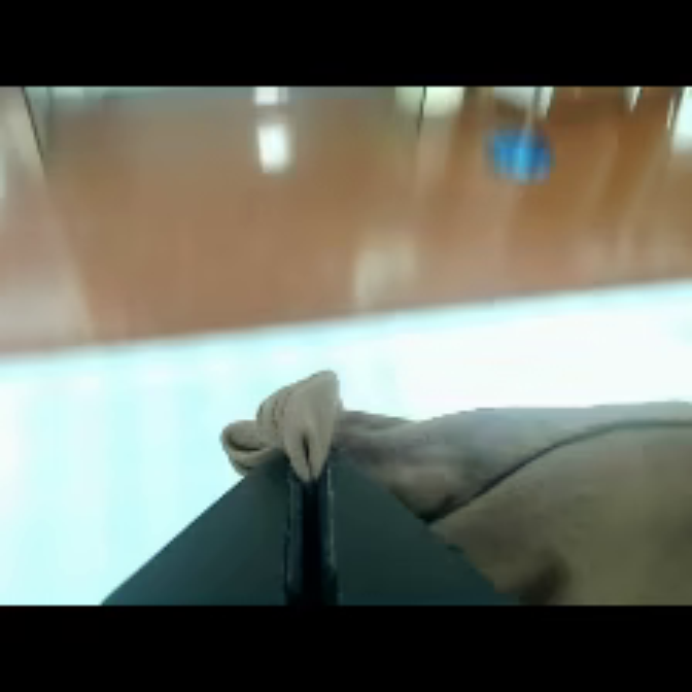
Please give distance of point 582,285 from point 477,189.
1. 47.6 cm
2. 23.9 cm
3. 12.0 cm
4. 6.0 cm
2
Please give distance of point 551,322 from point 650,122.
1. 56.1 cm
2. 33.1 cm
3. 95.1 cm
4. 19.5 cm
1
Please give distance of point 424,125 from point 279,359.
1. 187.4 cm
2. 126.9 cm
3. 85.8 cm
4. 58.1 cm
4
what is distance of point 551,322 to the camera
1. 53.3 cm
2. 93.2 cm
2
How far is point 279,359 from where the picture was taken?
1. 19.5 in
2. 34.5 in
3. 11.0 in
2
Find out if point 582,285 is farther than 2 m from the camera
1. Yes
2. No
2
